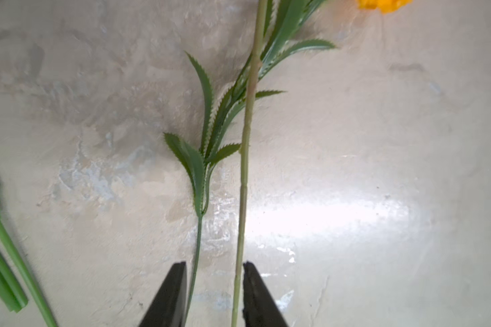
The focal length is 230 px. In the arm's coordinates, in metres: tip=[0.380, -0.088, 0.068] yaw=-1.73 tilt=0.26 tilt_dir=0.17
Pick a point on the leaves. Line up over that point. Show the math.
Leaves: at (192, 161)
Where the gripper would land: (217, 212)
Gap right in the picture ≈ -0.014 m
Gap up in the picture ≈ 0.035 m
Picture right, in the arm's axes = (cos(yaw), sin(yaw)) = (cos(-1.73), sin(-1.73)) = (-0.159, -0.987)
Picture up, in the arm's axes = (-sin(yaw), cos(yaw)) = (0.987, -0.159)
Move = gap right × picture right + gap up × picture up = -0.014 × (-0.159, -0.987) + 0.035 × (0.987, -0.159) = (0.037, 0.008) m
New position = tip + move = (0.380, -0.088) + (0.037, 0.008) = (0.417, -0.080) m
Distance to move = √(0.037² + 0.008²) = 0.038 m
Lined up before moving (within 0.02 m)? 0.038 ≥ 0.02, so no
